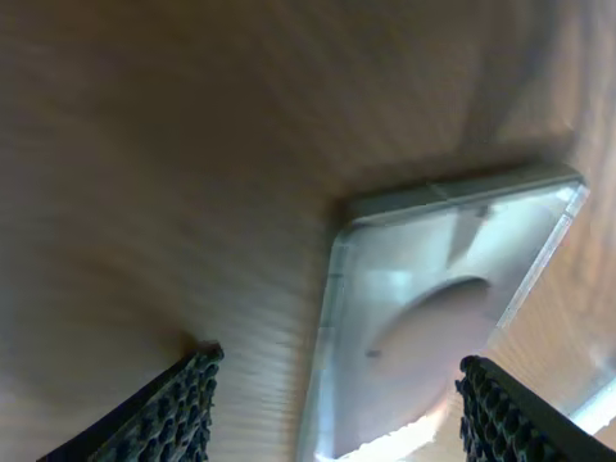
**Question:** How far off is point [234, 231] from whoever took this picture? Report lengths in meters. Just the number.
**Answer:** 0.080

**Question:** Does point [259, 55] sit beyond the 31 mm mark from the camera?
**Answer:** yep

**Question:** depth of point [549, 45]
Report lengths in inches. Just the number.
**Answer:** 3.4

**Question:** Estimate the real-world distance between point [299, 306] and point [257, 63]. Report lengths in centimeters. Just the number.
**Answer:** 6.0

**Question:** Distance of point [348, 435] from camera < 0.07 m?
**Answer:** nope

